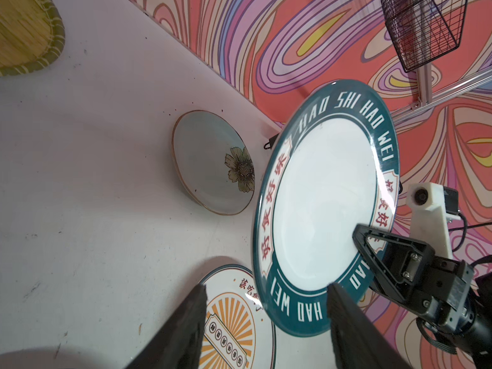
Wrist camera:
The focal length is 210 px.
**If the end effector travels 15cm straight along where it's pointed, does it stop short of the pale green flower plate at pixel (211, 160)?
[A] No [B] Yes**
[B] Yes

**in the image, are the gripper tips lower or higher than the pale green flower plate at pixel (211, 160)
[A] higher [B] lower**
[B] lower

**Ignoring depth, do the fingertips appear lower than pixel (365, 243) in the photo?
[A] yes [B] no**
[A] yes

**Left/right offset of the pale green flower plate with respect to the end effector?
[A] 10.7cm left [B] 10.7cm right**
[A] 10.7cm left

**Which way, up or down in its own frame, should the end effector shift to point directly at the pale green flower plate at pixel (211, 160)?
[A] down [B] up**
[A] down

